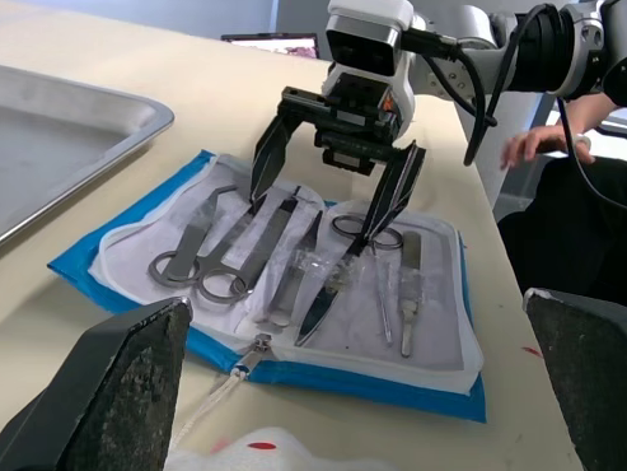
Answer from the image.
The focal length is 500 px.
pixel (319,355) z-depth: 20.3 centimetres.
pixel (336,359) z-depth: 19.9 centimetres.
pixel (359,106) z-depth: 32.1 centimetres.
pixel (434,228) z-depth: 32.6 centimetres.
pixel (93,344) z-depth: 7.1 centimetres.
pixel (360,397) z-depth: 19.1 centimetres.
